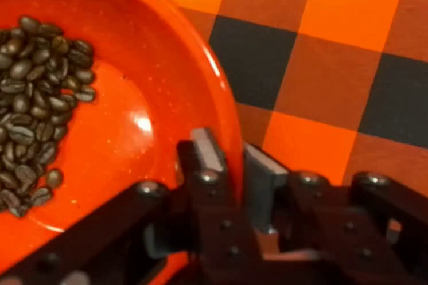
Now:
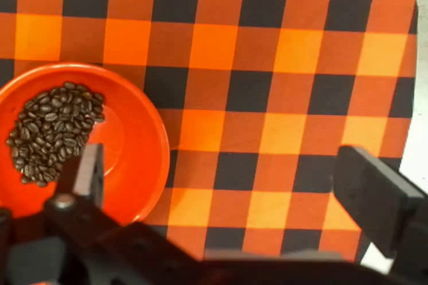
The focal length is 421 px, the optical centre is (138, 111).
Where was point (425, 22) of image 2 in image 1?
out of view
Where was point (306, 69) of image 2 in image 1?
out of view
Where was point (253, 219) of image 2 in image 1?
out of view
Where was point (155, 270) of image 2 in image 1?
on the gripper
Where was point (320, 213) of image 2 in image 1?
out of view
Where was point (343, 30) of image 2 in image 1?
out of view
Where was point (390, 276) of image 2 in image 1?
on the gripper
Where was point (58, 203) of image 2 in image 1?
on the gripper
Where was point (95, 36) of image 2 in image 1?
out of view
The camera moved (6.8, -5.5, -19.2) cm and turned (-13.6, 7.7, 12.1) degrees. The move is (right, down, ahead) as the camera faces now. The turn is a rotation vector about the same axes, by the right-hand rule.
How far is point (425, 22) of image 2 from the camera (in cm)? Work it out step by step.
Match in image 1: out of view, so can't triangulate
Depth: about 117.6 cm
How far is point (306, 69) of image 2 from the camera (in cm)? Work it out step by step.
Match in image 1: out of view, so can't triangulate
Depth: about 40.2 cm
